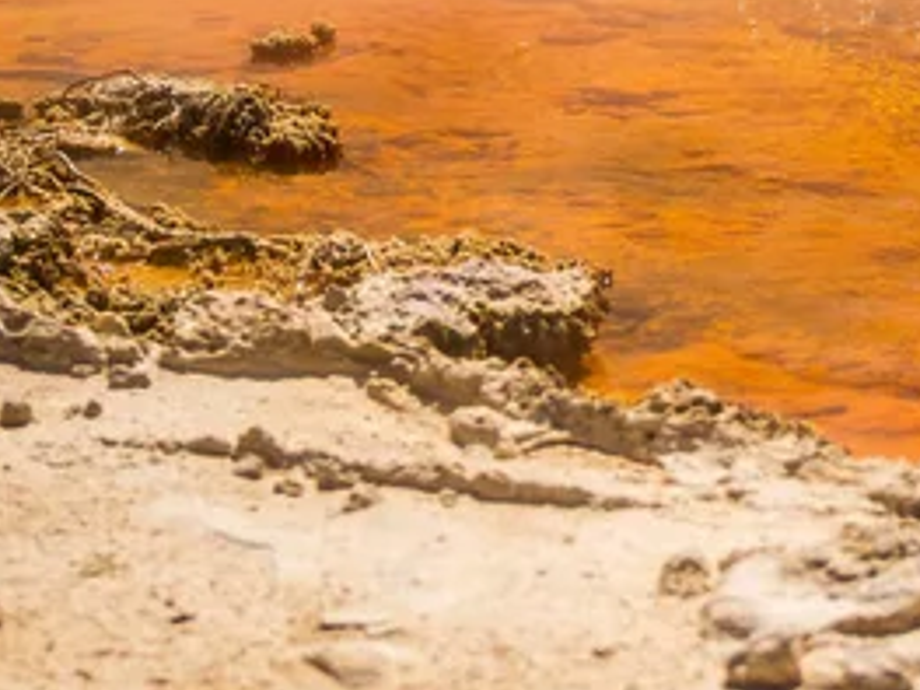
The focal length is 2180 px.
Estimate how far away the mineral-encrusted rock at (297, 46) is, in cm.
691.8
